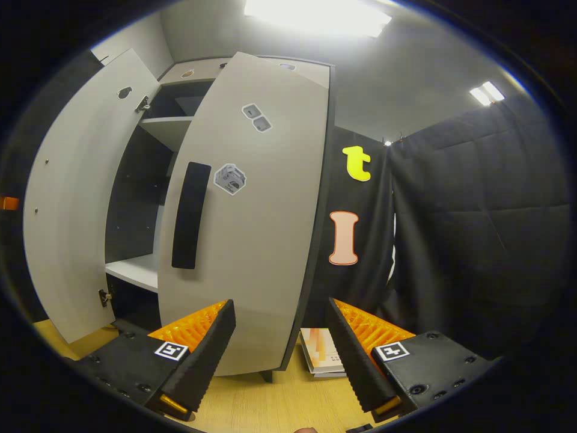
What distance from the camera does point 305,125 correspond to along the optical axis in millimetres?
385

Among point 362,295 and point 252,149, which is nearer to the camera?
point 252,149

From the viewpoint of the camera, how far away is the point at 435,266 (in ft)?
2.250

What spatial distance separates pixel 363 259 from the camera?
1001 mm

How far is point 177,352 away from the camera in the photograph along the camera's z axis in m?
0.056

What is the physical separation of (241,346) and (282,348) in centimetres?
9.5

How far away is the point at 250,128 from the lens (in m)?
0.349

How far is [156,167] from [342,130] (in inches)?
44.26

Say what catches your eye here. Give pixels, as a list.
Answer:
- long black handle (190, 216)

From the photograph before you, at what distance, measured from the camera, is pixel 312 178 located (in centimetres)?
37.9

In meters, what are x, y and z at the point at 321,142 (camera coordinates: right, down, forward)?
(0.074, -0.184, 0.387)

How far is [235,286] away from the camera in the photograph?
331 mm

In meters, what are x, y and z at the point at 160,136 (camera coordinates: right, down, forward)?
(-0.430, -0.315, 0.495)

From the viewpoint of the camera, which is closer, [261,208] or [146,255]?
[261,208]

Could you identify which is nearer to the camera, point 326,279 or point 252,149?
point 252,149

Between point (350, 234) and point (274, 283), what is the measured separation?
726 mm

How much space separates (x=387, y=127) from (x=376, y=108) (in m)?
0.195

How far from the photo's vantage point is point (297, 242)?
14.47 inches
